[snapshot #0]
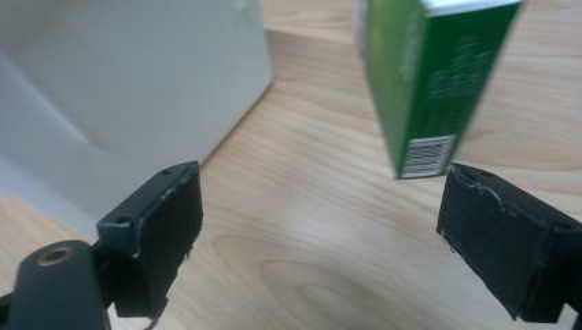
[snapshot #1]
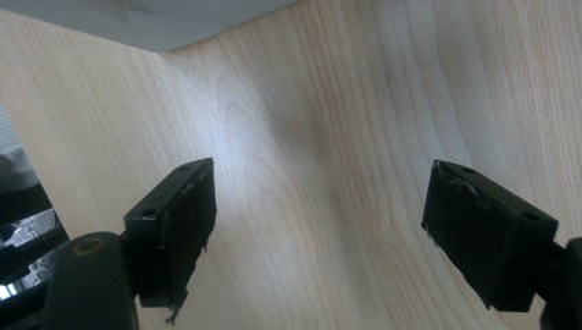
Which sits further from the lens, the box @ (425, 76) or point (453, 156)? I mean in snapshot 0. Point (453, 156).
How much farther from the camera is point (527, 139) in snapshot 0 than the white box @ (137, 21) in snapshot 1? 6.3cm.
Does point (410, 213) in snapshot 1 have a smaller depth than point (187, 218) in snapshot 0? No.
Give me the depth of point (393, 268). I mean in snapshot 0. About 13.6cm.
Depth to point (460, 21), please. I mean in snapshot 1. About 14.8cm.
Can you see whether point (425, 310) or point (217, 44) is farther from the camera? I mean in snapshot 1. Point (425, 310).
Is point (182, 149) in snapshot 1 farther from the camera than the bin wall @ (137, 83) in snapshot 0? Yes.
